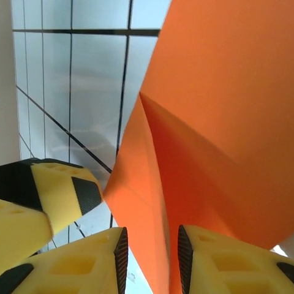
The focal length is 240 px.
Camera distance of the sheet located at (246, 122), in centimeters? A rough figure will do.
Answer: Roughly 9 centimeters.
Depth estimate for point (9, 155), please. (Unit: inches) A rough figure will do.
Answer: Maybe 24 inches.
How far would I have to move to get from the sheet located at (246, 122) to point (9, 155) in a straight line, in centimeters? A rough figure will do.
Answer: 66 centimeters or so.
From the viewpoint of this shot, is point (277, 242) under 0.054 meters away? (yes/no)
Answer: No.
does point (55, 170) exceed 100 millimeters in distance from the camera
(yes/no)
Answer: Yes.
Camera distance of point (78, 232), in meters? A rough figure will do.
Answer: Around 0.28 meters.
